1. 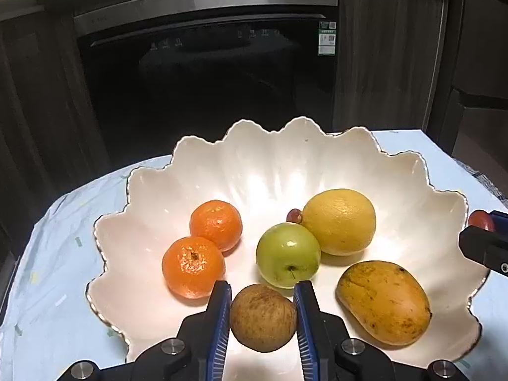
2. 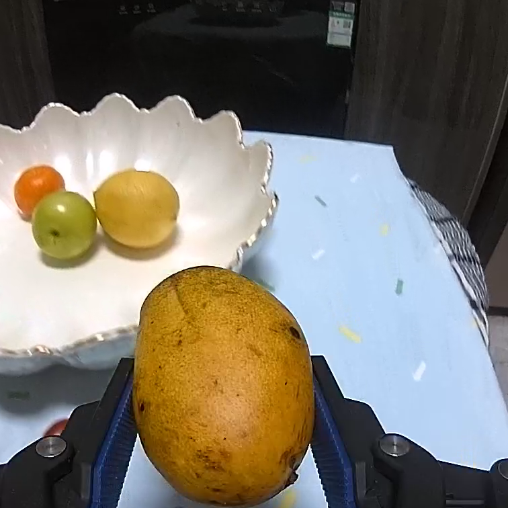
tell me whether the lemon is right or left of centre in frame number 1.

right

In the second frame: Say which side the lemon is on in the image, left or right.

left

